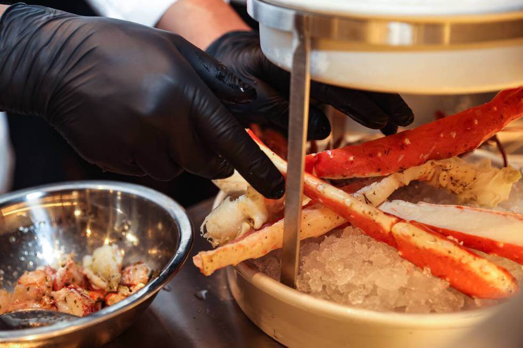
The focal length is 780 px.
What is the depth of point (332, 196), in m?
0.518
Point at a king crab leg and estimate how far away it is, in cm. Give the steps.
Pixel: (372, 196)
Endpoints: (193, 260), (518, 172)
Apparent size = √((518 − 193)² + (260 − 172)²) = 337 px
Physical size ≈ 23.8 cm
Depth = focal length × physical size ÷ apparent size = 780 × 23.8 ÷ 337 = 55.1 cm
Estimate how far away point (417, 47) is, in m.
0.406
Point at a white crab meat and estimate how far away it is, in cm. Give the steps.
Pixel: (239, 216)
Endpoints: (203, 233), (282, 198)
Apparent size = √((282 − 203)² + (233 − 198)²) = 86 px
Physical size ≈ 5.9 cm
Depth = focal length × physical size ÷ apparent size = 780 × 5.9 ÷ 86 = 53.5 cm
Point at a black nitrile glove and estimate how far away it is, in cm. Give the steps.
Pixel: (278, 92)
Endpoints: (206, 50), (408, 124)
Apparent size = √((408 − 206)² + (124 − 50)²) = 215 px
Physical size ≈ 17.2 cm
Depth = focal length × physical size ÷ apparent size = 780 × 17.2 ÷ 215 = 62.4 cm
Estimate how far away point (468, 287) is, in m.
0.497
